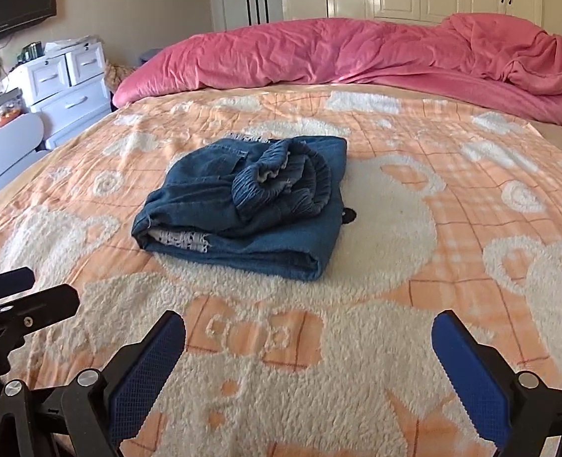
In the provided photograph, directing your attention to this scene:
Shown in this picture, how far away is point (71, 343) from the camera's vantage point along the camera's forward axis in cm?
20.0

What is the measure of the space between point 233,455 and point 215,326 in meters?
0.093

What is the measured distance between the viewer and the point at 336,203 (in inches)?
11.52

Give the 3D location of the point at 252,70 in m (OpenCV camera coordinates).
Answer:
(-0.087, -0.452, 0.797)

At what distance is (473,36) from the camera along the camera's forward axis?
2.131 ft

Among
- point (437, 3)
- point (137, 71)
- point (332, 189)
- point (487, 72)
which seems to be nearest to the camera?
point (332, 189)

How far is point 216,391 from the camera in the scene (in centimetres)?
16.7

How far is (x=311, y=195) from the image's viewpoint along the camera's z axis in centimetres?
28.1

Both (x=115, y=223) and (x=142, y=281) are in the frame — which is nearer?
(x=142, y=281)

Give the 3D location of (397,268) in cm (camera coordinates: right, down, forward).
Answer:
(9.3, 3.2, 23.2)

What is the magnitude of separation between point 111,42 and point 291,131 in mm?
2135

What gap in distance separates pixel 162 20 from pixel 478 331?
301.8cm

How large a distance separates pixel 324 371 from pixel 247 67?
33.14 inches

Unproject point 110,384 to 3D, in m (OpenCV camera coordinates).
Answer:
(-0.047, 0.042, 0.066)

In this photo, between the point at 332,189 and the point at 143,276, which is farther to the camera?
the point at 332,189

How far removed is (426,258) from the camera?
23.7 cm

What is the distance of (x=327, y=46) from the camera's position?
2.462 feet

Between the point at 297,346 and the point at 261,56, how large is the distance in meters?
0.824

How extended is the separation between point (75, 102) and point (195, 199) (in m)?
1.572

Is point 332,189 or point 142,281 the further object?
point 332,189

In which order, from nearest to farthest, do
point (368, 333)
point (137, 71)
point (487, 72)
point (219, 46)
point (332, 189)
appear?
point (368, 333) < point (332, 189) < point (487, 72) < point (219, 46) < point (137, 71)

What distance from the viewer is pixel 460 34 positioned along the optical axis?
698 mm

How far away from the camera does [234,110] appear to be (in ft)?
1.979
